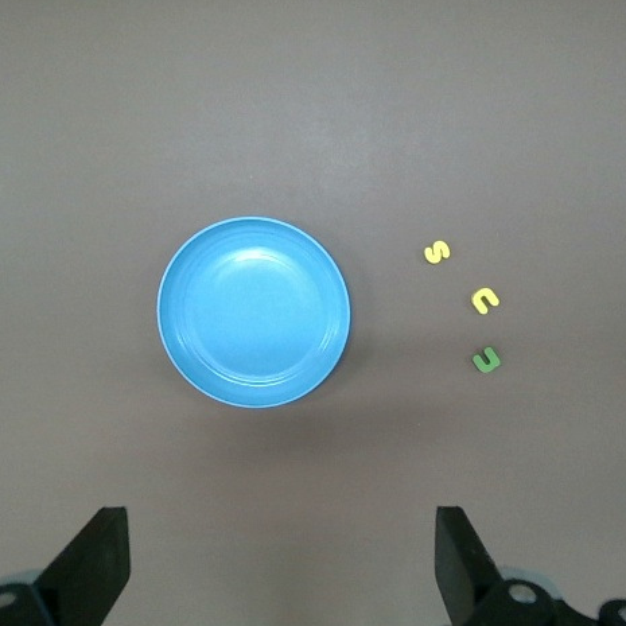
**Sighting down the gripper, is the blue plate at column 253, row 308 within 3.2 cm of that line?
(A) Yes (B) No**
B

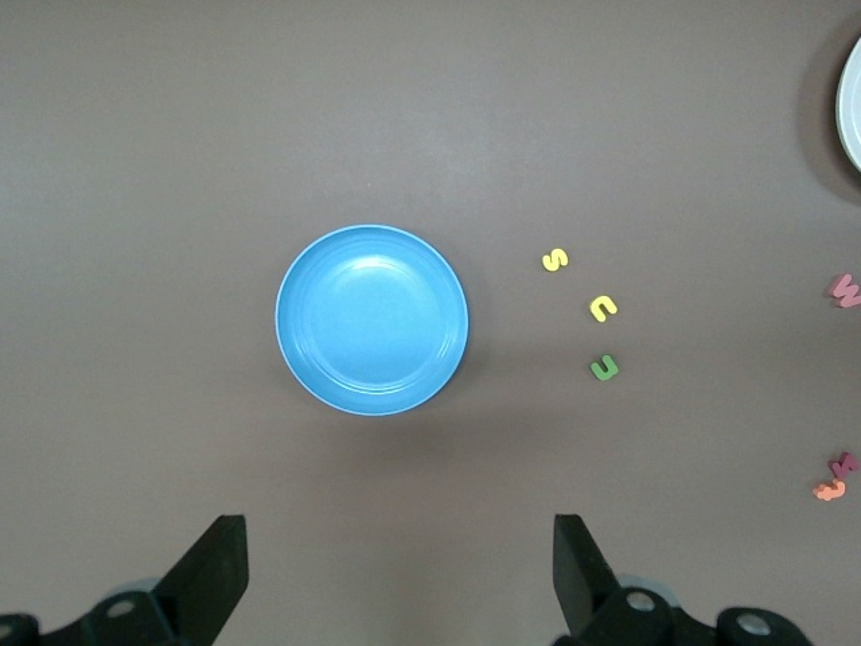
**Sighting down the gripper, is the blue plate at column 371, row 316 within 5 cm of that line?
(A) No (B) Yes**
A

